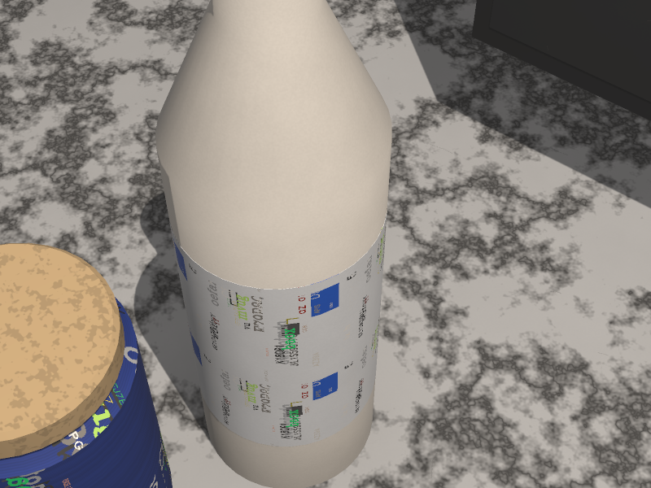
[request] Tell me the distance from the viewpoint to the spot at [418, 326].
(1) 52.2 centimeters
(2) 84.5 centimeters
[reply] (1)
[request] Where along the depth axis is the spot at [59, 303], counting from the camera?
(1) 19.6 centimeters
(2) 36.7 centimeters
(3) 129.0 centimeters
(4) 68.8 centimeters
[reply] (2)
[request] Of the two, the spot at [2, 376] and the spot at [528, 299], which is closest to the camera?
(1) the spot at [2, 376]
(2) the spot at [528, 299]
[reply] (1)
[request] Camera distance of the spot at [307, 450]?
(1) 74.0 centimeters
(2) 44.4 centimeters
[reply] (2)
